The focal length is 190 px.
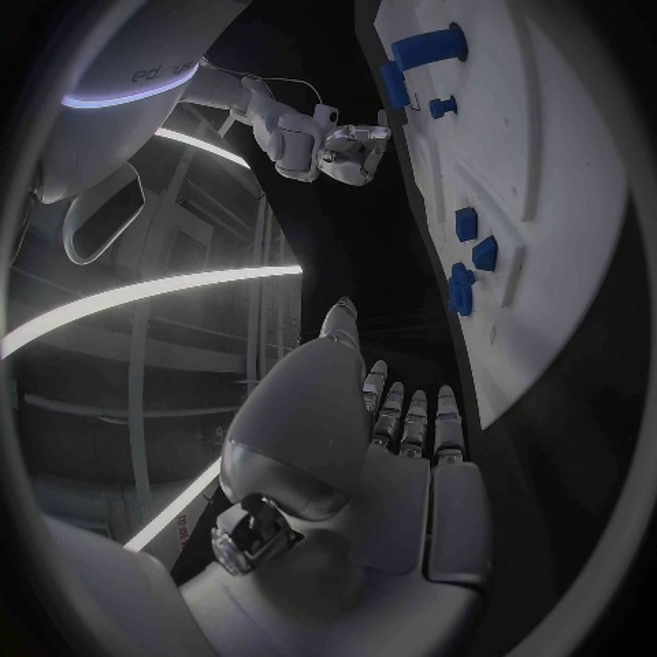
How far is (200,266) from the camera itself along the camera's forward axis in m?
2.114

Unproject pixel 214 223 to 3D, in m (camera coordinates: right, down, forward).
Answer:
(-1.809, -1.301, 2.341)

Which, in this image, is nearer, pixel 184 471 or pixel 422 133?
pixel 422 133

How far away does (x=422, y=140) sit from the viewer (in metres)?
0.181

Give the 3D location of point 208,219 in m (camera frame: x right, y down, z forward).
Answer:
(-1.866, -1.333, 2.260)

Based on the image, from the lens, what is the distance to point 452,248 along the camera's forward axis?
0.229m

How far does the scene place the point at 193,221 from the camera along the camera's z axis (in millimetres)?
1977

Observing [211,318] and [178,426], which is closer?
[178,426]

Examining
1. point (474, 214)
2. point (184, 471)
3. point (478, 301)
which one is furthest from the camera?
point (184, 471)

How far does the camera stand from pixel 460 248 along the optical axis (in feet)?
0.631

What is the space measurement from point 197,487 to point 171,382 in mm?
1051

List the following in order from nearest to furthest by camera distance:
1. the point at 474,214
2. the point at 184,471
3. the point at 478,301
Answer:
the point at 474,214 < the point at 478,301 < the point at 184,471

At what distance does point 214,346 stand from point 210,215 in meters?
1.585

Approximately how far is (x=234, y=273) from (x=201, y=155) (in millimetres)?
1881

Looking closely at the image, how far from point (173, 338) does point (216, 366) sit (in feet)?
2.181

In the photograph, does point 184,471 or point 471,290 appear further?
point 184,471

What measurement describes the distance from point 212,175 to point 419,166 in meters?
3.300

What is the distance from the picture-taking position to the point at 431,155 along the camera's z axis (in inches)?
6.97

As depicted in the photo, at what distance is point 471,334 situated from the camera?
8.23 inches

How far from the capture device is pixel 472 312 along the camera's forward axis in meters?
0.192

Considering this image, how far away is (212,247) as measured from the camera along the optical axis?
2335 millimetres

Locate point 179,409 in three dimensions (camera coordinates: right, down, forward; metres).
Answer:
(-1.857, 0.801, 1.729)

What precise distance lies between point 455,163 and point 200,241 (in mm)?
2919
